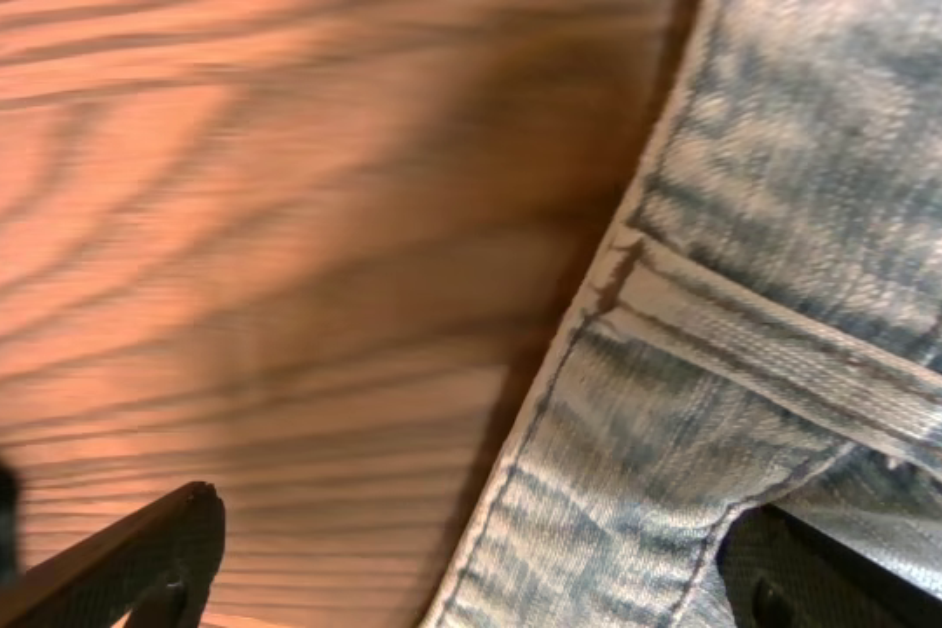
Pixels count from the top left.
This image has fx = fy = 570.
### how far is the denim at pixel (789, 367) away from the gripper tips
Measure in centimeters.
5.7 centimeters

